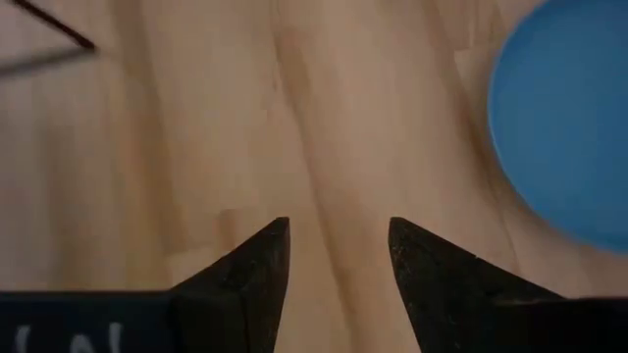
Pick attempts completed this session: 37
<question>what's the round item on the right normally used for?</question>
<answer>It looks like a dish, normally used for holding or serving food.</answer>
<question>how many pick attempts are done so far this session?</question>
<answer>37 pick attempts</answer>
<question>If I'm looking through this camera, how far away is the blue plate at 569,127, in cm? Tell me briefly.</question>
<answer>Estimated at 23.9 cm.</answer>
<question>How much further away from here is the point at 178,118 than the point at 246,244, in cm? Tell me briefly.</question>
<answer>Around 18.4 cm, I think.</answer>
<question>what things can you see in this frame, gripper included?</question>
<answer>Black gripper fingers, round blue dish, wood-grain surface, thin dark object</answer>
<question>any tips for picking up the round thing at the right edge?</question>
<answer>Grip it by the rim, keep it level</answer>
